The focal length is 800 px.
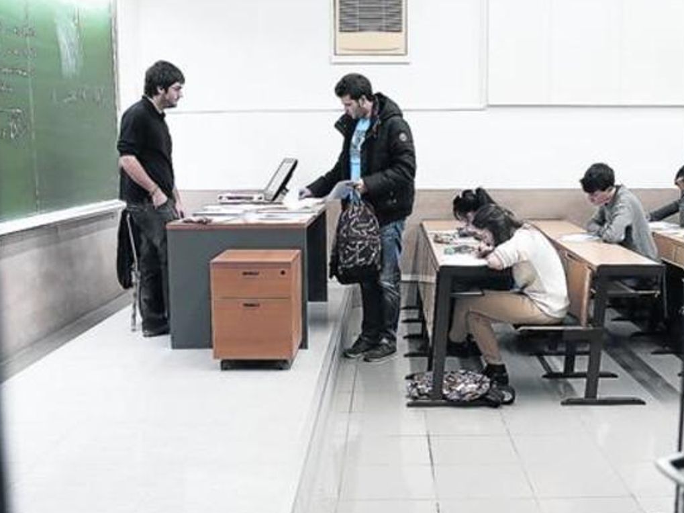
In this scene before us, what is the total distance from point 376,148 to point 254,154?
1.98 meters

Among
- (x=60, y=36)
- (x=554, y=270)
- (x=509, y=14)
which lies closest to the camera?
(x=554, y=270)

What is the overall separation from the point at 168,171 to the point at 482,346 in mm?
1984

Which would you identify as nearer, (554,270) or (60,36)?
(554,270)

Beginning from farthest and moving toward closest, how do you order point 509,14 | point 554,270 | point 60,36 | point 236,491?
point 509,14, point 60,36, point 554,270, point 236,491

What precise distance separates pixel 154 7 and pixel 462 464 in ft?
14.6

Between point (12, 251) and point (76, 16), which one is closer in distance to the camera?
point (12, 251)

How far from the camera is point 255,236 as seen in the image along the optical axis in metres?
4.27

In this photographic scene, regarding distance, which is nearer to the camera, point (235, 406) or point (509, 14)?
point (235, 406)

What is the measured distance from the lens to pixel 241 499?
2.57m

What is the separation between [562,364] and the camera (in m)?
4.77

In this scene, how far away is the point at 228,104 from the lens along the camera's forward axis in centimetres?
623

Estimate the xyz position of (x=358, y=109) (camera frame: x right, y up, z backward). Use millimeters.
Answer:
(89, 819, -4438)

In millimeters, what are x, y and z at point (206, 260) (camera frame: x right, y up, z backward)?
(-720, -20, -4235)

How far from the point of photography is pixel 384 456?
3407 mm

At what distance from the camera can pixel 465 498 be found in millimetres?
2989

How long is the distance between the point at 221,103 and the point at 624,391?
3684 mm

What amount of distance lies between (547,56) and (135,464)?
14.9ft

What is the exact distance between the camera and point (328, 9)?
6.07 meters

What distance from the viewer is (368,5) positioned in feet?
19.8

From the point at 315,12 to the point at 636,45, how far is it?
2.44 m

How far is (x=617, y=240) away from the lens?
4.67 meters

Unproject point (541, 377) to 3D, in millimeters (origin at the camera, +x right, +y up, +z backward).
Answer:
(1117, -679, -4482)
